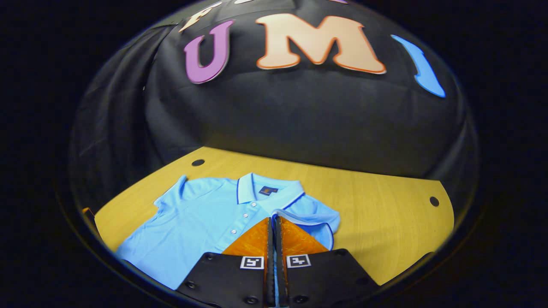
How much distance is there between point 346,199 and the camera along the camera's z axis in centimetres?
27.6

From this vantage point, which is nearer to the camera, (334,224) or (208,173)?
(334,224)

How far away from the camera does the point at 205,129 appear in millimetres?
505

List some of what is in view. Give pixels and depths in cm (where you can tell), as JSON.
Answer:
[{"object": "shirt", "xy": [205, 222], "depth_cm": 22.7}, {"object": "pinched sleeve", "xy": [317, 216]}, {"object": "collar tag", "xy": [268, 191], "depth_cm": 32.9}]

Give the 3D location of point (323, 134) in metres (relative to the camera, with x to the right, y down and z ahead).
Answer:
(0.144, -0.077, 0.371)

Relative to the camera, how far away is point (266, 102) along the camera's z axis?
37.0cm

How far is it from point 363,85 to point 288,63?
8.34 inches

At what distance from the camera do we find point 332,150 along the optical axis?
388 mm

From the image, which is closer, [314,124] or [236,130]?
[314,124]

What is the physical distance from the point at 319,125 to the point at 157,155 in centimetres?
89.5

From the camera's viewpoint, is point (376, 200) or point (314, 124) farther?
point (314, 124)

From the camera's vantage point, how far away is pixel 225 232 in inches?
8.16

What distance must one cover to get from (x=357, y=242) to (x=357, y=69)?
44.9 centimetres

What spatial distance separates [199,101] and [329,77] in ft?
1.490

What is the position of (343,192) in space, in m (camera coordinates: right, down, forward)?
(0.173, 0.097, 0.300)

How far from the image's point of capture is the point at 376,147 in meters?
0.325

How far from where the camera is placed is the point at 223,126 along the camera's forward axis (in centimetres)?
47.0

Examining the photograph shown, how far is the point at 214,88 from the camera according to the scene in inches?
15.04
